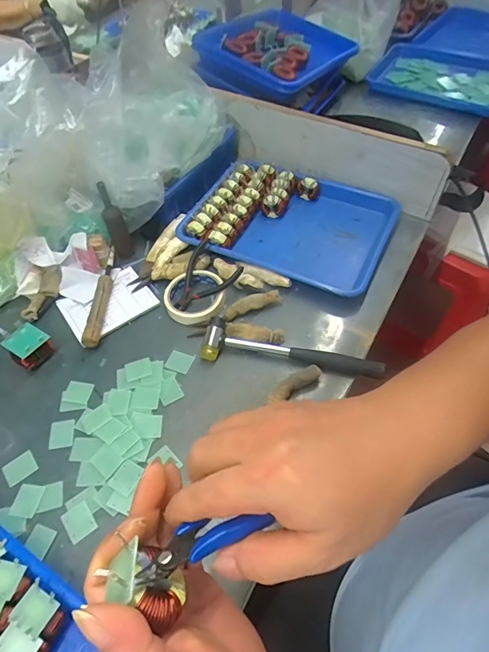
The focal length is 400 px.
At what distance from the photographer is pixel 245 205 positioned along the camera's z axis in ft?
2.308

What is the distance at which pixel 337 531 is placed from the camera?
20.2 centimetres

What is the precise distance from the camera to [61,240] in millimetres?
656

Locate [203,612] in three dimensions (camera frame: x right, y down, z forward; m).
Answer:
(-0.026, 0.181, 0.253)

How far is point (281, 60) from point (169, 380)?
692 millimetres

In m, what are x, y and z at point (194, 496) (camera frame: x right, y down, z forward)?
(-0.029, 0.098, 0.230)

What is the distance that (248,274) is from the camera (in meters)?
0.639

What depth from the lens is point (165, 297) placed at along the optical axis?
60.6cm

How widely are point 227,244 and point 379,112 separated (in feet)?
1.960

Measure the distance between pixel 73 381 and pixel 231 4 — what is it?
95.2 cm

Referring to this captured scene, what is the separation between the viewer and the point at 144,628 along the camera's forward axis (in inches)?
7.84

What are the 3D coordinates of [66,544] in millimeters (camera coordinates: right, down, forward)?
(-195, 239, 437)

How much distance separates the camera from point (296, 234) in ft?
2.335

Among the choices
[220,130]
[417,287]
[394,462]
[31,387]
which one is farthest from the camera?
[417,287]

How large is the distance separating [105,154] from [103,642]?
21.26 inches

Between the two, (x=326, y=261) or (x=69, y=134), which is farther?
(x=326, y=261)

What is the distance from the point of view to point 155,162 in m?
0.606

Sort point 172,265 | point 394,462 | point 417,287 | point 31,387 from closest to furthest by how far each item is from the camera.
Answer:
point 394,462
point 31,387
point 172,265
point 417,287

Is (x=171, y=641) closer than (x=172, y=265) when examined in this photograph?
Yes

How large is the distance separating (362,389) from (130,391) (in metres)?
0.313

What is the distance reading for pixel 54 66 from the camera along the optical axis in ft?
2.554

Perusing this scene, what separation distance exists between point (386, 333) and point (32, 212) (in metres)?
0.997

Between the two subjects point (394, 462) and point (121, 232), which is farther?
point (121, 232)
